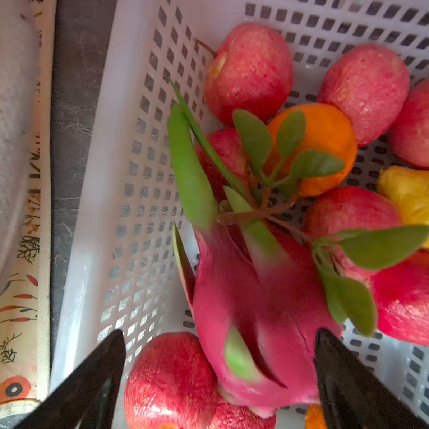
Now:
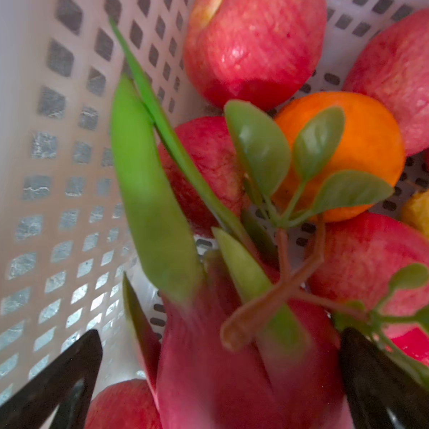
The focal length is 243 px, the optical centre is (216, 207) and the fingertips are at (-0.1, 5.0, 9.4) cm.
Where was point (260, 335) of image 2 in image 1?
[250, 247]
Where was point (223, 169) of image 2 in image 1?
[233, 155]
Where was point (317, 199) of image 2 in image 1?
[292, 168]
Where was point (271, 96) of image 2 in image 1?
[261, 112]
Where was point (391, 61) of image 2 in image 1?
[339, 80]
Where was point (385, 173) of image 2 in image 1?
[340, 151]
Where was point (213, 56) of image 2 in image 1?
[221, 93]
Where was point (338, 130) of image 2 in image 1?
[302, 124]
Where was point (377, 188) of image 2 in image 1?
[335, 161]
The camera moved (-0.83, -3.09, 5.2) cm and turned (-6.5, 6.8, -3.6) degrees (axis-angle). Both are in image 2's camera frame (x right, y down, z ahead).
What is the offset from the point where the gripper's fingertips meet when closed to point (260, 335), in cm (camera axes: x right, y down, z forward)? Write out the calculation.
Match in image 1: (250, 247)
Lens distortion: small
Without the rotation = (250, 247) rotated by (6.5, -6.8, 3.6) degrees = (219, 220)
Disparity in y = 220 - 335 = -115 px
Pixels from centre = 220 - 207 = 13 px
Depth = (focal length × move down - pixels from centre × move ahead) / disparity = (243 × (-3.09) - 13 × 5.2) / (-115) = (-750.87 - 67.6) / (-115) = -818.47 / (-115) = 7.1 cm
Right of the camera ≈ 1.3 cm
Down from the camera ≈ 3.5 cm
From the fingertips = (right, down, depth) - fingertips = (1.3, 3.5, 7.1) - (-0.1, 5.0, 9.4) = (1.4, -1.5, -2.3) cm
Would the fingertips close on that exact spot? no
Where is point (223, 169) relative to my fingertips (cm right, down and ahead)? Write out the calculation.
Match in image 1: (233, 155)
Lens distortion: small, but non-square pixels can throw off triangulation
Estimated depth ≈ 9.4 cm
Right of the camera = (x - centre x) × depth / focal length = (223 - 216) × 9.4 / 243 = 0.3 cm
Down from the camera = (y - centre y) × depth / focal length = (169 - 207) × 9.4 / 243 = -1.5 cm
From the fingertips = (right, down, depth) - fingertips = (0.3, -1.5, 9.4) - (-0.1, 5.0, 9.4) = (0.4, -6.5, 0.0) cm
Would the fingertips close on that exact spot? no
